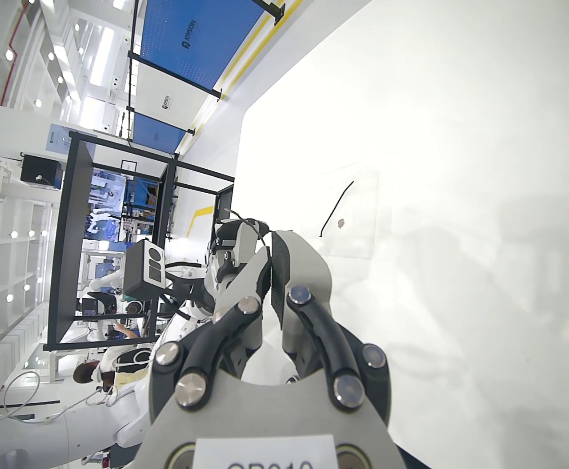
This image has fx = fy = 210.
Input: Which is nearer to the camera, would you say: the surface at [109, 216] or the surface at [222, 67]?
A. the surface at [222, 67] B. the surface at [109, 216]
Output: A
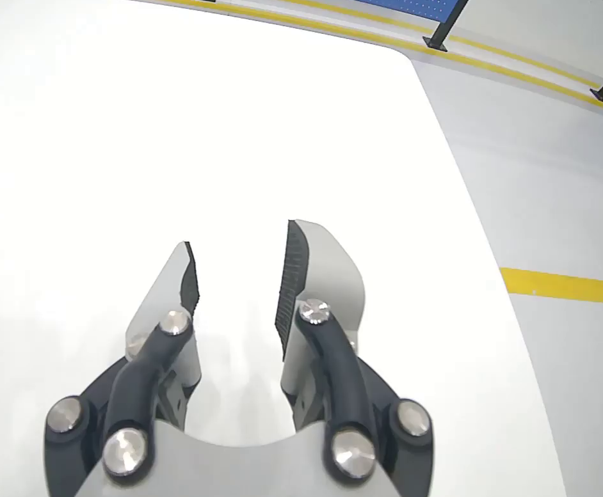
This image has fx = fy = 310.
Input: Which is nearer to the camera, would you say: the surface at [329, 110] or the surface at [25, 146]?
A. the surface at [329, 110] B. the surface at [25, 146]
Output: B
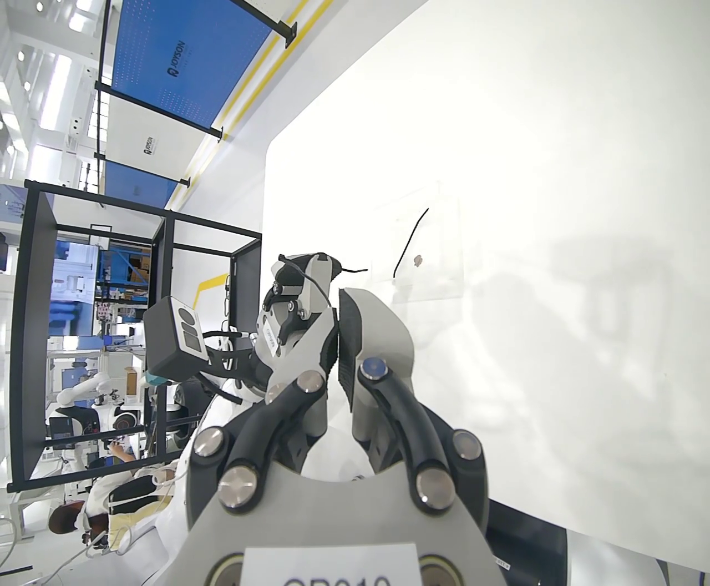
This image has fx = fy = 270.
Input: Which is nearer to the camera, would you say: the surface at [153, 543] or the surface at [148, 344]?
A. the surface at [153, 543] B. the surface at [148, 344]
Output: B
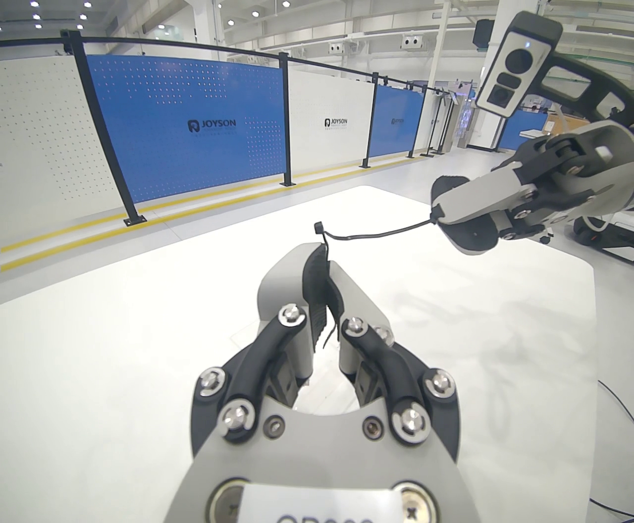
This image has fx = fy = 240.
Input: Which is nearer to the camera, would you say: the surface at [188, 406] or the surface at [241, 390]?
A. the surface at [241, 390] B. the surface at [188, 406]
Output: A
